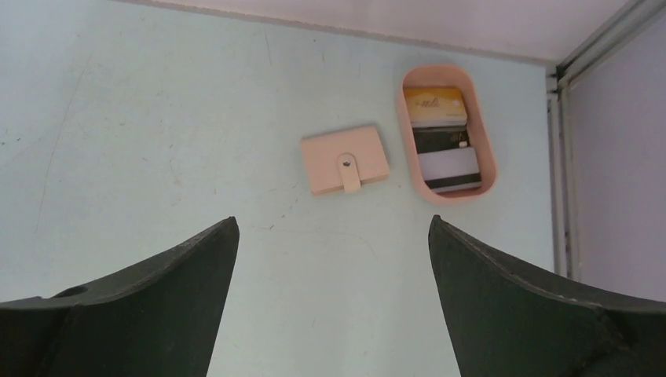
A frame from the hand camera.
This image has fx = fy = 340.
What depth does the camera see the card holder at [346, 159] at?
17.2 inches

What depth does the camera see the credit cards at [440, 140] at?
18.1 inches

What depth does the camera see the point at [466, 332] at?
4.2 inches

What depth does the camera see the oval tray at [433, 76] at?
18.5 inches

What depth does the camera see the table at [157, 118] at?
18.2 inches

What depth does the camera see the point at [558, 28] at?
18.6 inches

